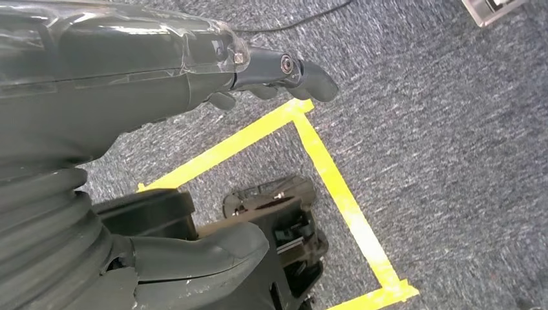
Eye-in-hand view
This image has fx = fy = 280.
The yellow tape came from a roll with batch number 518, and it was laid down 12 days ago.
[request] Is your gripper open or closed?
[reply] open
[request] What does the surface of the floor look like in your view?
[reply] speckled grey carpet
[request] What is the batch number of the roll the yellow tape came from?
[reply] 518
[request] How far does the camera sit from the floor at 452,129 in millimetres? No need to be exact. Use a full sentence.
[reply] The distance between the camera and the floor at 452,129 comes out to 725 millimetres.
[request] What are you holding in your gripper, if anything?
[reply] nothing
